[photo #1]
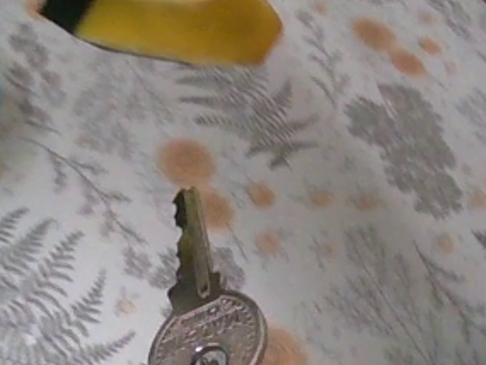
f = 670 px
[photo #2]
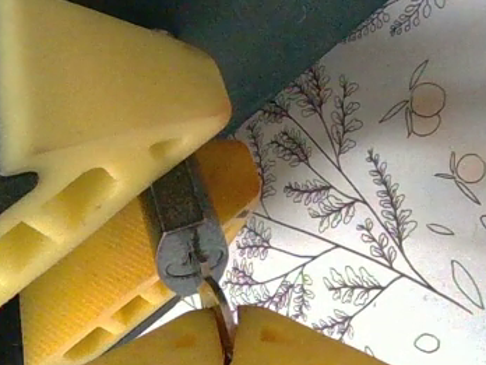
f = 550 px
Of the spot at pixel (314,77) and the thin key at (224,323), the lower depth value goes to the thin key at (224,323).
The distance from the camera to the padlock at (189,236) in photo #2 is 9 cm.
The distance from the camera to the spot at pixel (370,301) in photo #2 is 14 cm.
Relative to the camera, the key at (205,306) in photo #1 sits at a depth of 9 cm.
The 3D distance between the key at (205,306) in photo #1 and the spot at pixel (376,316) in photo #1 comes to 36 cm.
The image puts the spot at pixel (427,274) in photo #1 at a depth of 47 cm.
